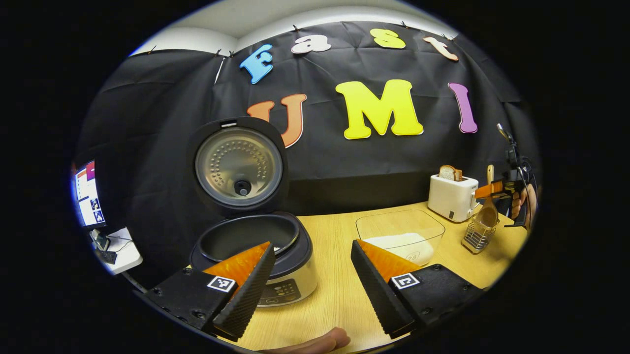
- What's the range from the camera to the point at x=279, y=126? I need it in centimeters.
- 63.4 cm from the camera.
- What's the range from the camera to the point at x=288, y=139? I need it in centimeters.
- 62.7 cm from the camera.
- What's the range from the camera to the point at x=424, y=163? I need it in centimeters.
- 50.6 cm from the camera.
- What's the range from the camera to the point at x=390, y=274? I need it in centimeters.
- 7.3 cm from the camera.
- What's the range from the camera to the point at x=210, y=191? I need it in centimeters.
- 27.8 cm from the camera.
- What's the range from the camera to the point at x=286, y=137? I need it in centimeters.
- 62.9 cm from the camera.
